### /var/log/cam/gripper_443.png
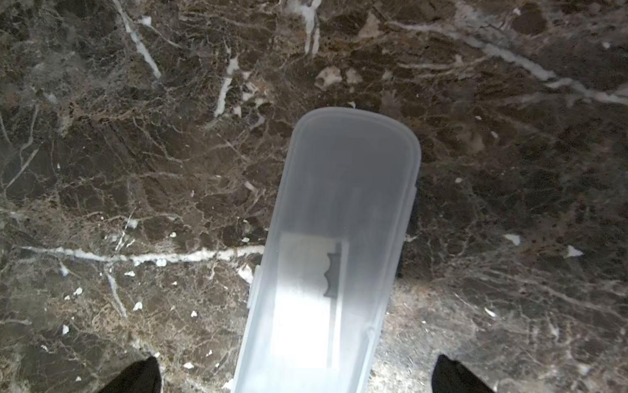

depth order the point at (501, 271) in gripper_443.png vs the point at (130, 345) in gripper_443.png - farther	The point at (130, 345) in gripper_443.png.
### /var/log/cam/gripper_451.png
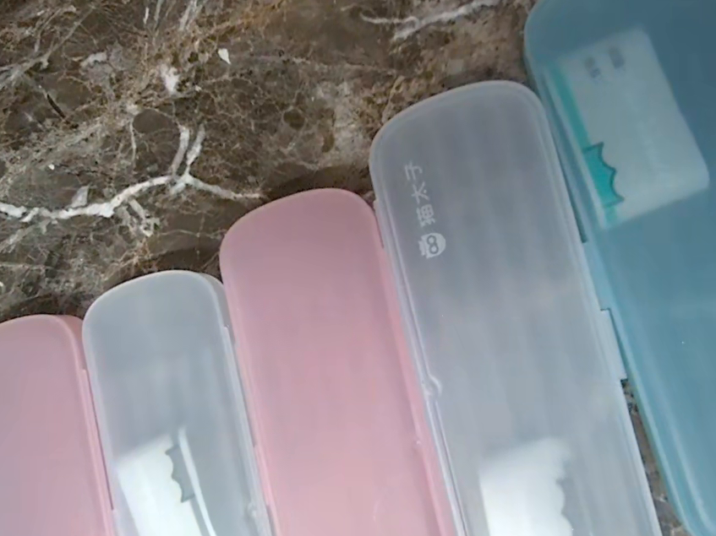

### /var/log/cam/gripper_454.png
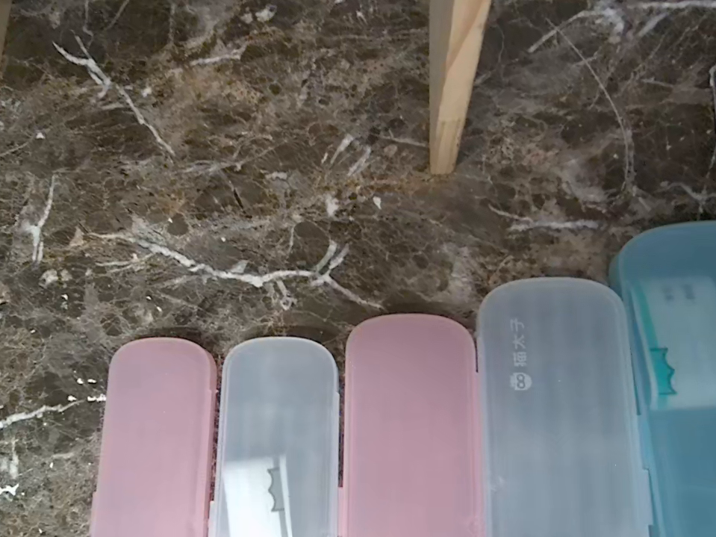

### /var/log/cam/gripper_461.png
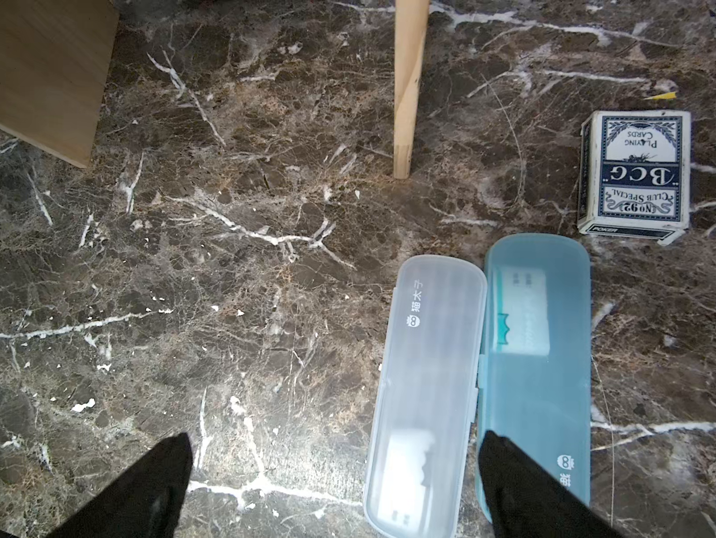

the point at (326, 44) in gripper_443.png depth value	18.7 cm.
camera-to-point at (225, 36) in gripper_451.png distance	28.2 cm.
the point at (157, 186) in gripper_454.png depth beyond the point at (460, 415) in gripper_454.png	7.4 cm.
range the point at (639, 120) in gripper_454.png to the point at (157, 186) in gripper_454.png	32.3 cm.
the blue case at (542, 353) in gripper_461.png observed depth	25.2 cm.
